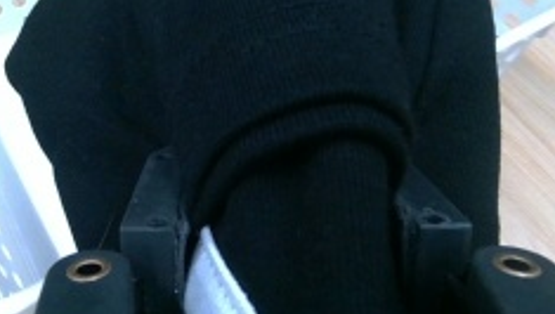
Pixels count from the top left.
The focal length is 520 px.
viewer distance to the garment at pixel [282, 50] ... 3 inches
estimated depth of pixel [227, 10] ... 3 inches
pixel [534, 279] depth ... 3 inches
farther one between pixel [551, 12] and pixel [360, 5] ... pixel [551, 12]
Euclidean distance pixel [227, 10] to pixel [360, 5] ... 1 inch
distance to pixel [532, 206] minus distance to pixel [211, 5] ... 8 inches
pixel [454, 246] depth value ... 3 inches
